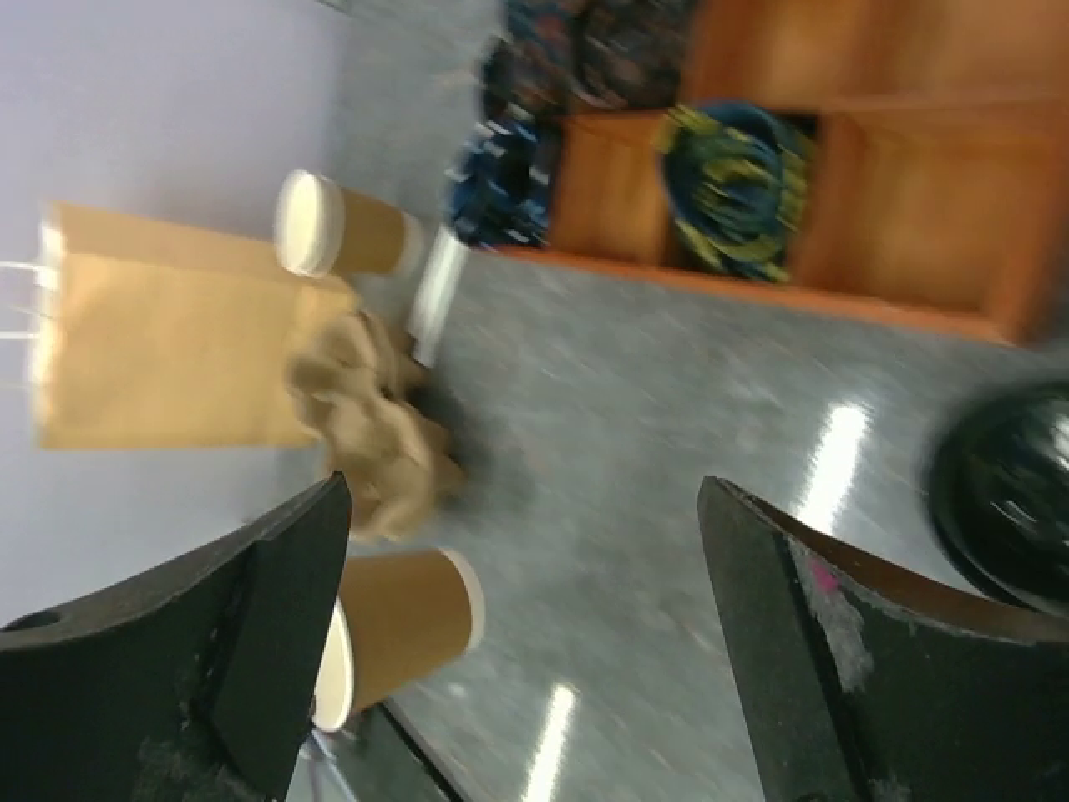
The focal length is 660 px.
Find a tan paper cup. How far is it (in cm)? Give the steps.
Position in the image: (331, 229)
Edges: (276, 213), (414, 263)
Apparent size = sqrt((414 - 276)**2 + (263 - 213)**2) = 147 px
Physical size ~ 13.2 cm
Depth = focal length * physical size / apparent size = 660 * 13.2 / 147 = 59.3 cm
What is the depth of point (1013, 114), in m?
0.253
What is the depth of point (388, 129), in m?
0.673
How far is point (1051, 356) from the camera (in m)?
0.267
